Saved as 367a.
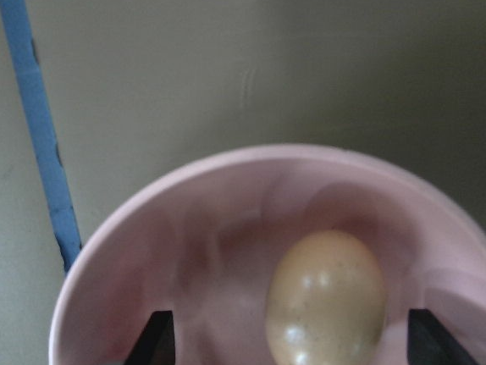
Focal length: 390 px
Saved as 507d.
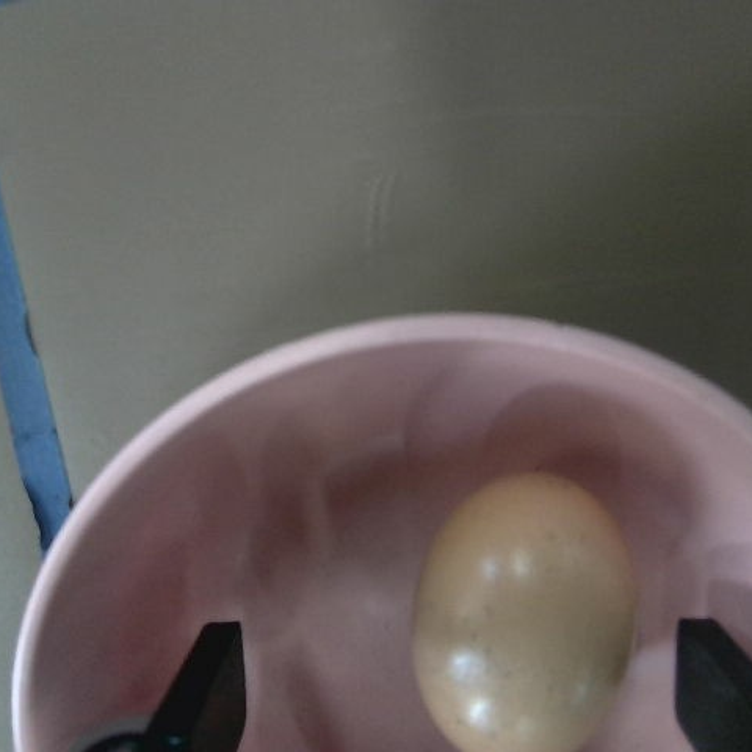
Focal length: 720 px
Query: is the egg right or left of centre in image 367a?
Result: Right.
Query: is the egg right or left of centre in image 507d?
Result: Right.
